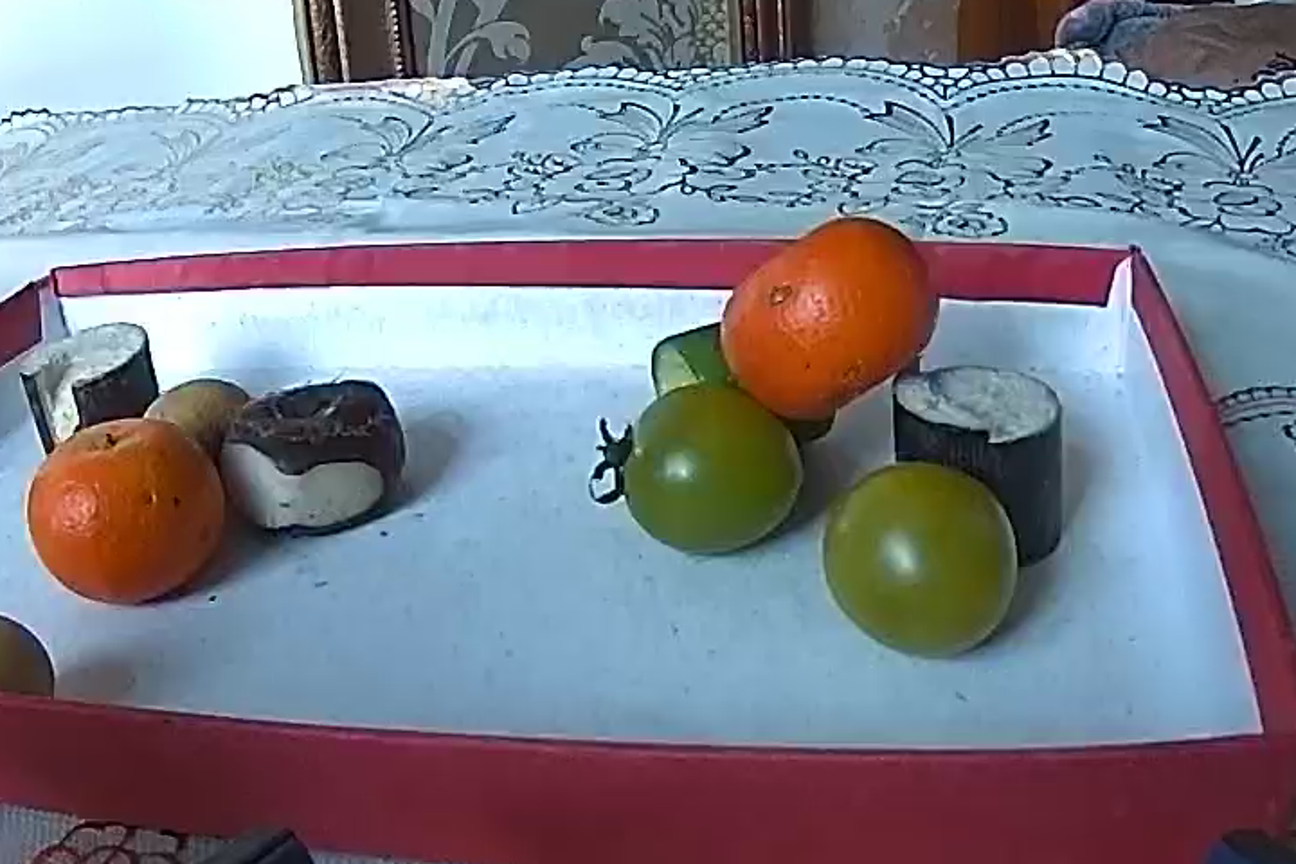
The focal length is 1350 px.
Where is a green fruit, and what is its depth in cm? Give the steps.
Location: (922, 553)
Edges: (823, 559), (1016, 559)
Apparent size = 1016 - 823 = 193 px
Actual size ≈ 3.3 cm
Depth = focal length × actual size / apparent size = 1350 × 3.3 / 193 = 23.1 cm
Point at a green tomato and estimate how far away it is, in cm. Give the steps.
Location: (702, 472)
Edges: (638, 423), (782, 522)
Apparent size = √((782 - 638)² + (522 - 423)²) = 175 px
Actual size ≈ 3.3 cm
Depth = focal length × actual size / apparent size = 1350 × 3.3 / 175 = 25.5 cm
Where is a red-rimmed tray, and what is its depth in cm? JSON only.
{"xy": [492, 675], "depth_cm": 23.8}
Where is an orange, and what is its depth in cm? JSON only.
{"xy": [123, 504], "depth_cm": 24.7}
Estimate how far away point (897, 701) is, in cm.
22.8
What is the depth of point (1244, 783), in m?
0.169
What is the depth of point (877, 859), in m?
0.183
